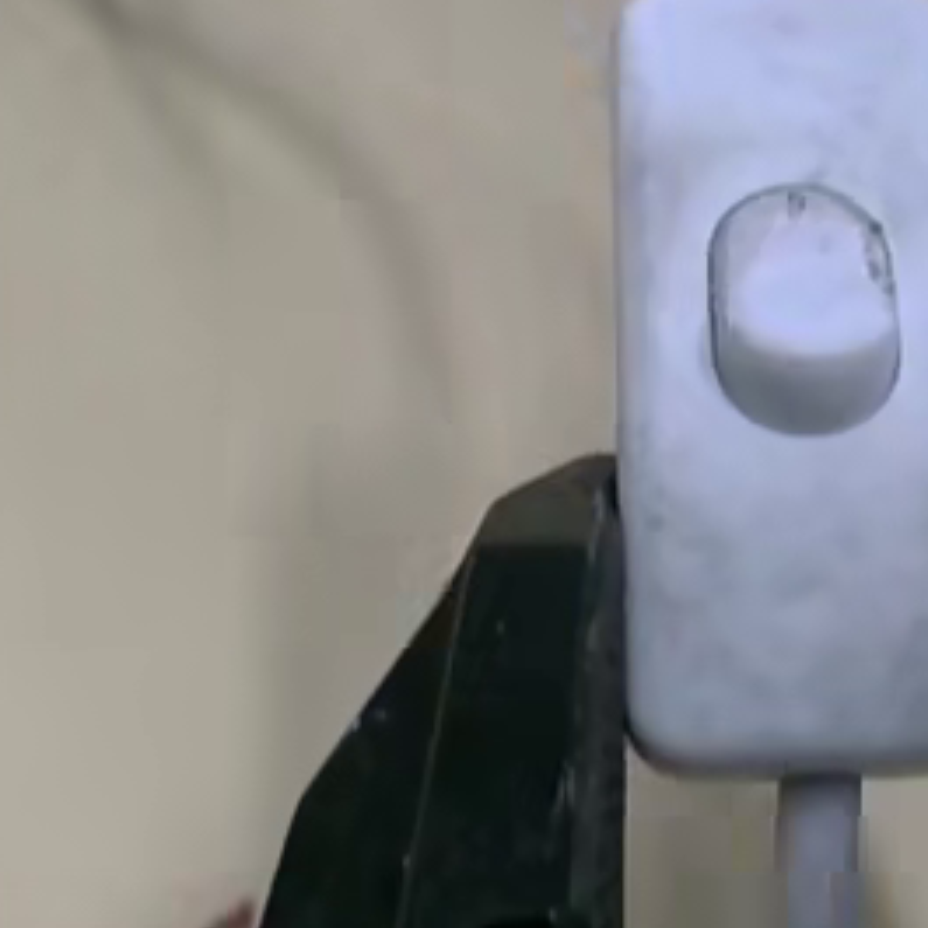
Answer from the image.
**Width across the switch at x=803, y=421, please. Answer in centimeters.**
About 1.1 cm, judging by the image.

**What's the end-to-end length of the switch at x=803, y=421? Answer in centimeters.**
It's 1.6 cm long.

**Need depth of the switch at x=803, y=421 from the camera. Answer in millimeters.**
Estimated at 86 mm.

